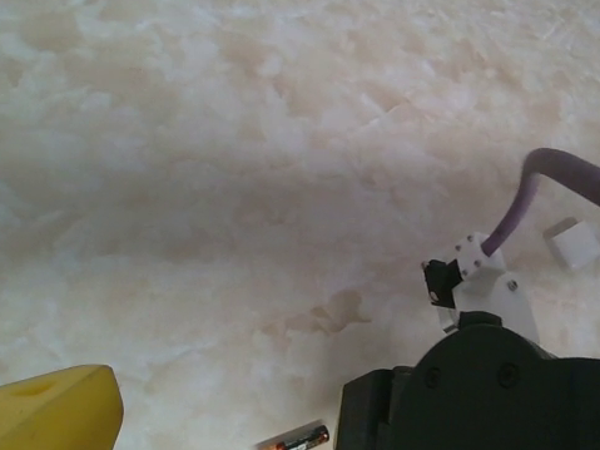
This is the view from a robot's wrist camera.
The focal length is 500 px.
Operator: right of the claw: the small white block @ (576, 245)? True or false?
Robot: True
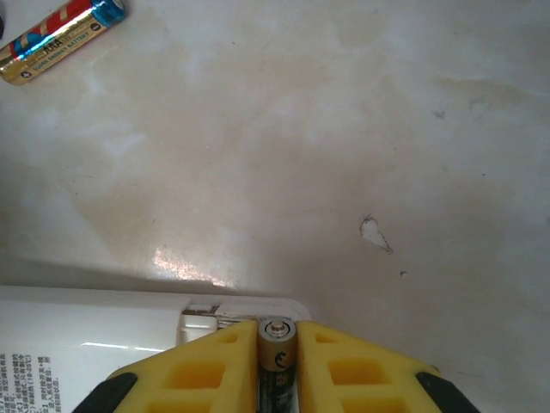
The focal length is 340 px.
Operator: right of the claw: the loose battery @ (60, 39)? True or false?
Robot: False
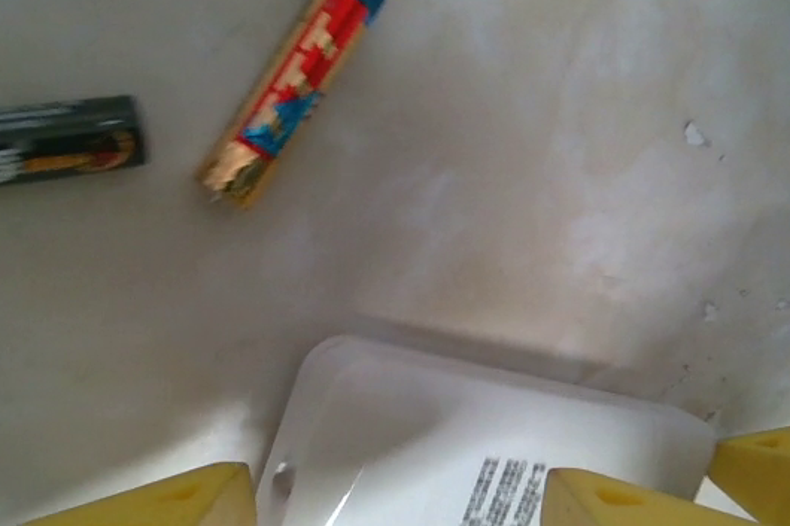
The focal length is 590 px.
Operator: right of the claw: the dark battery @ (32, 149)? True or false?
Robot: False
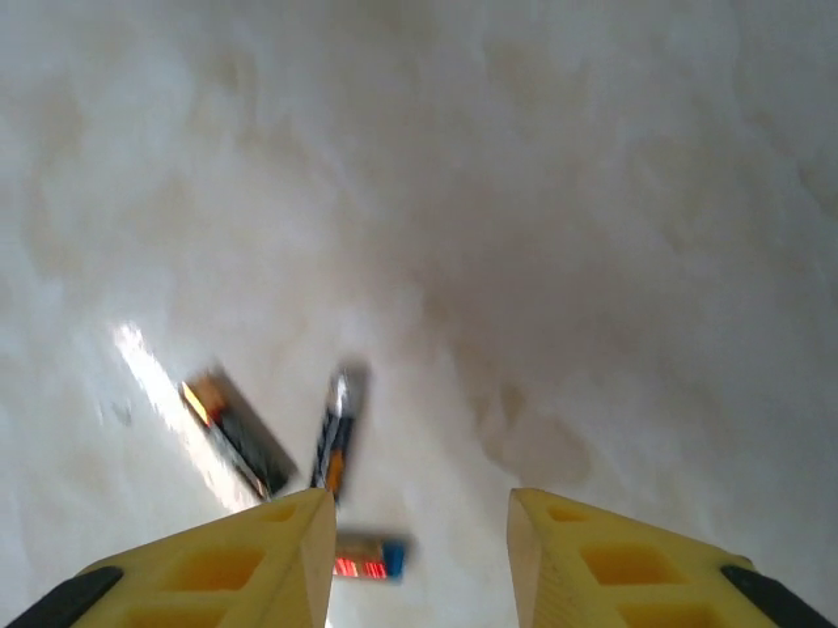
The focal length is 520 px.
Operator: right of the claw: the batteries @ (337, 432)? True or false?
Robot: False
